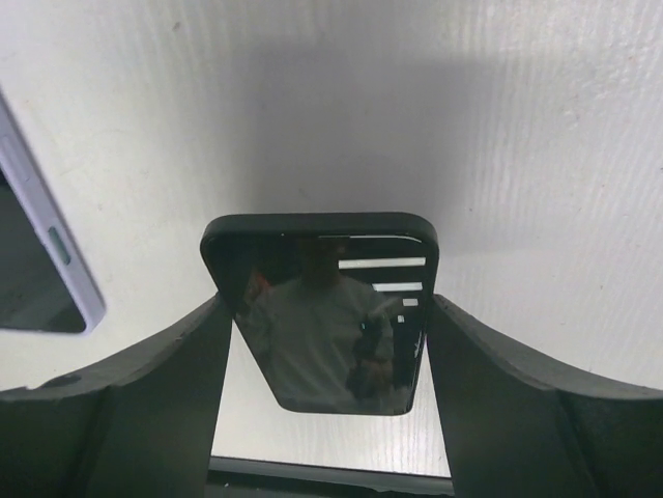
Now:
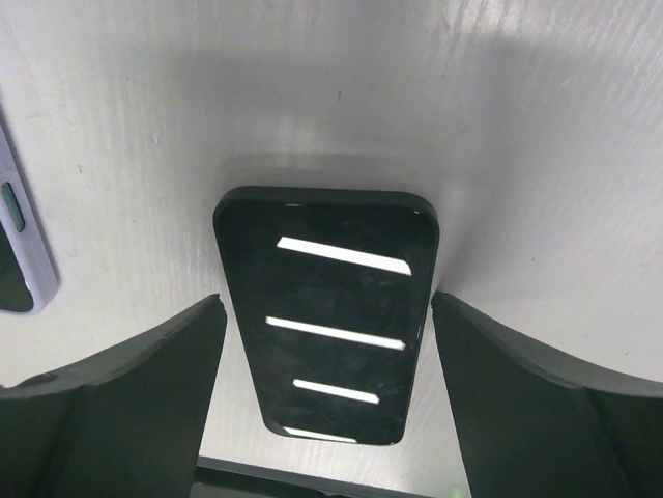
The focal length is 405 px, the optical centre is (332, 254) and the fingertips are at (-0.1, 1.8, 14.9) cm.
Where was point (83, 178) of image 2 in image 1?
[104, 215]
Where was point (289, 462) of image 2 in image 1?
[328, 455]
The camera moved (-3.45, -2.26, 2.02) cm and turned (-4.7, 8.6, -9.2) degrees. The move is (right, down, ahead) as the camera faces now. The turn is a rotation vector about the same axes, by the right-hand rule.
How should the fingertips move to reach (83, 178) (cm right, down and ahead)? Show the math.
In image 1: (104, 215)
Lens distortion: small
With the camera's turn undone = (104, 215) rotated by (4.7, -8.6, 9.2) degrees = (25, 129)
Shift in x = 25 - 83 = -58 px
Pixels from centre = 25 - 332 = -307 px
Depth = (focal length × move right - pixels from centre × move ahead) / shift = (405 × (-3.45) - (-307) × 2.02) / (-58) = (-1397.25 - (-620.14)) / (-58) = -777.11 / (-58) = 13.4 cm
Right of the camera = (x - centre x) × depth / focal length = (83 - 332) × 13.4 / 405 = -8.2 cm
Down from the camera = (y - centre y) × depth / focal length = (178 - 254) × 13.4 / 405 = -2.5 cm
From the fingertips = (right, down, depth) - fingertips = (-8.2, -2.5, 13.4) - (-0.1, 1.8, 14.9) = (-8.1, -4.3, -1.5) cm
Between the fingers? no
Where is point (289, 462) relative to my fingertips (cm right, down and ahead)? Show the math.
In image 1: (328, 455)
Lens distortion: small
With the camera's turn undone = (328, 455) rotated by (4.7, -8.6, 9.2) degrees = (239, 410)
Shift in y = 410 - 462 = -52 px
Pixels from centre = 410 - 254 = 156 px
Depth = (focal length × move down - pixels from centre × move ahead) / shift = (405 × (-2.26) - 156 × 2.02) / (-52) = (-915.3 - 315.12) / (-52) = -1230.42 / (-52) = 23.7 cm
Right of the camera = (x - centre x) × depth / focal length = (289 - 332) × 23.7 / 405 = -2.5 cm
Down from the camera = (y - centre y) × depth / focal length = (462 - 254) × 23.7 / 405 = 12.2 cm
From the fingertips = (right, down, depth) - fingertips = (-2.5, 12.2, 23.7) - (-0.1, 1.8, 14.9) = (-2.4, 10.4, 8.8) cm
Between the fingers? no
